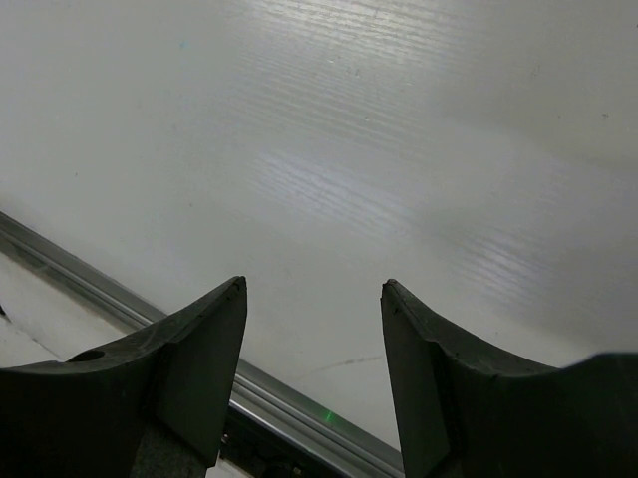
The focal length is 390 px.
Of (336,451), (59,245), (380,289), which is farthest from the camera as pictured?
(59,245)

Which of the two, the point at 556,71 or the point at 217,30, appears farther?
the point at 217,30

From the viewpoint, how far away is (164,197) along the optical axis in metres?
0.331

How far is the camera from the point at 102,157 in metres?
0.347

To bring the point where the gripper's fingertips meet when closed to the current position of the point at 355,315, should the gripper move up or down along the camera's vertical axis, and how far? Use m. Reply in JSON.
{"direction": "down", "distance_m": 0.039}

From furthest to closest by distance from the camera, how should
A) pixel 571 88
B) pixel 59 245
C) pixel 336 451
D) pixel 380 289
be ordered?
pixel 59 245 > pixel 336 451 > pixel 380 289 > pixel 571 88

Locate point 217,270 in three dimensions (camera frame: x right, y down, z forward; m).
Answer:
(-0.094, 0.029, 0.335)

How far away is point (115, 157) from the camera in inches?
13.39

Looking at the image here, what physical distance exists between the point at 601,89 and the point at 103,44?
329mm

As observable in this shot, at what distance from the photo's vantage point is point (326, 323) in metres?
0.303

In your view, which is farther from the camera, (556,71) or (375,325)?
(375,325)

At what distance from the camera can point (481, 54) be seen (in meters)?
0.189

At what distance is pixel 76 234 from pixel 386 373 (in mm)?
354

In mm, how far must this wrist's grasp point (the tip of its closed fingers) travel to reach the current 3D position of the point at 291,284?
157

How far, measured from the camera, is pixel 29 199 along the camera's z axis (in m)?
0.433

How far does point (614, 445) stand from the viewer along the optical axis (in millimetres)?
33

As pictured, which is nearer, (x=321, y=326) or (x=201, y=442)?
(x=201, y=442)

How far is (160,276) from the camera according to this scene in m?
0.376

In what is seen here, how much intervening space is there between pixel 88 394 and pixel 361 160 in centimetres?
20.5

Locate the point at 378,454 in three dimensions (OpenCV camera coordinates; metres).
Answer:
(0.044, 0.191, 0.339)

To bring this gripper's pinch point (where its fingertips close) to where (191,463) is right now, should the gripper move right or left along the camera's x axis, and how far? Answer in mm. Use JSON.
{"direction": "left", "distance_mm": 26}

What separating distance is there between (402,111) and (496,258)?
10.0 cm

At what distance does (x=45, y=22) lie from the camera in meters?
0.314

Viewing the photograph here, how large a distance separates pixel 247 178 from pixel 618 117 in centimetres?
21.8

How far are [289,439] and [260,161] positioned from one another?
27.3cm

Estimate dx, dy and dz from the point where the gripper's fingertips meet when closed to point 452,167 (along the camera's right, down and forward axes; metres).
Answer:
(0.074, -0.057, 0.067)

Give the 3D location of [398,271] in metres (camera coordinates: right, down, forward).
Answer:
(0.046, 0.023, 0.256)
